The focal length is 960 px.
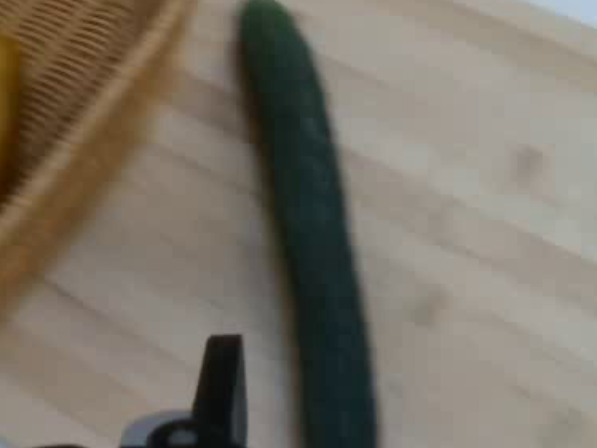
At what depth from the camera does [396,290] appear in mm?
463

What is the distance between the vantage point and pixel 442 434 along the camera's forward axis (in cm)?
43.1

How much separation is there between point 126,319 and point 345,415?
0.12 metres

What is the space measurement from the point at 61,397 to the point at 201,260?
0.301 ft

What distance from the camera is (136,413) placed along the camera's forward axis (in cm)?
43.8

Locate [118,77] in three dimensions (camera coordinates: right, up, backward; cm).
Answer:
(-8.2, 6.7, -43.5)

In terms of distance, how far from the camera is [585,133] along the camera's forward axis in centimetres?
50.2

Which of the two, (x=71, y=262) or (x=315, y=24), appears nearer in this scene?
(x=71, y=262)

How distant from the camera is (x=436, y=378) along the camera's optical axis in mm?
442

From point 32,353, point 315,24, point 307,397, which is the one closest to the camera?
point 307,397

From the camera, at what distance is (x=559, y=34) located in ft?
1.75

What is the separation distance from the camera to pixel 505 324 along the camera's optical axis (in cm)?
45.4

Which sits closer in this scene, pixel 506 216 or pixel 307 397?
pixel 307 397

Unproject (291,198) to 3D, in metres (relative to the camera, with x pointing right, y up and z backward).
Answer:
(-0.003, 0.012, -0.455)

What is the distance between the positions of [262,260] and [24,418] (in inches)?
5.17

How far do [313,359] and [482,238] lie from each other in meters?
0.12

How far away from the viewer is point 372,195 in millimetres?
489
